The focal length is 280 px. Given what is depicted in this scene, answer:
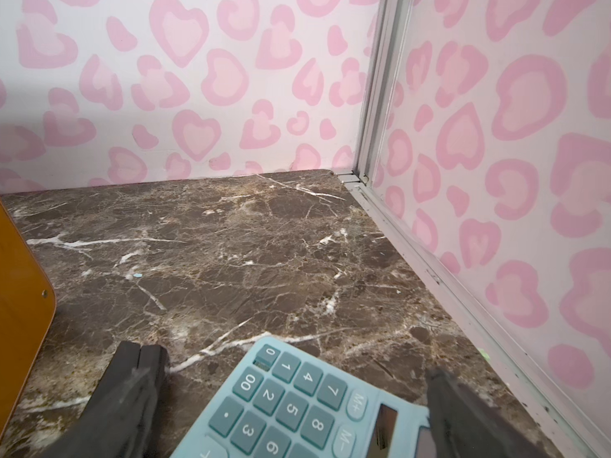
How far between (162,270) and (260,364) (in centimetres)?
15.0

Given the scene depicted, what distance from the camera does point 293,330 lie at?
235 millimetres

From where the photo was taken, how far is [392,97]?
460 millimetres

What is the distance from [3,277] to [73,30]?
1.099 feet

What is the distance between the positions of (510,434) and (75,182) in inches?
22.29

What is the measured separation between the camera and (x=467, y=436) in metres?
0.08

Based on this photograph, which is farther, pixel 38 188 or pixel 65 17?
pixel 38 188

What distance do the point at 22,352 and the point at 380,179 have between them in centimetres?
49.6

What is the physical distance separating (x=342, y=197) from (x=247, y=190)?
0.465ft

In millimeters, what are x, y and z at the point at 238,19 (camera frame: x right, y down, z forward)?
(-97, -281, 389)

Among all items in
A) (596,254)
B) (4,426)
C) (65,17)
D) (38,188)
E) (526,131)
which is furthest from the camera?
(38,188)

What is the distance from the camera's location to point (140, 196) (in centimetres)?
37.9

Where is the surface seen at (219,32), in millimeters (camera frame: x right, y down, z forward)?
(-126, -265, 390)

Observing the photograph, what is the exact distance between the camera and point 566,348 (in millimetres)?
268

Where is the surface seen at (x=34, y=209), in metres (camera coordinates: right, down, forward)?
(-0.353, -0.024, 0.338)

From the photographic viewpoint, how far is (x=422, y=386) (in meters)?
0.21

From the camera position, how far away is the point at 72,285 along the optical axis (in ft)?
0.82

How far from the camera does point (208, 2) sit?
1.211ft

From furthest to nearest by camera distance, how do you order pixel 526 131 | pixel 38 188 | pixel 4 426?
pixel 38 188 → pixel 526 131 → pixel 4 426

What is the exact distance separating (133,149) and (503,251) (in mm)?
526

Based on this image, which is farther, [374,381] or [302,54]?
[302,54]

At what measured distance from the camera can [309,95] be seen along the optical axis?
0.47 m

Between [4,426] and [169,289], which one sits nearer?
[4,426]
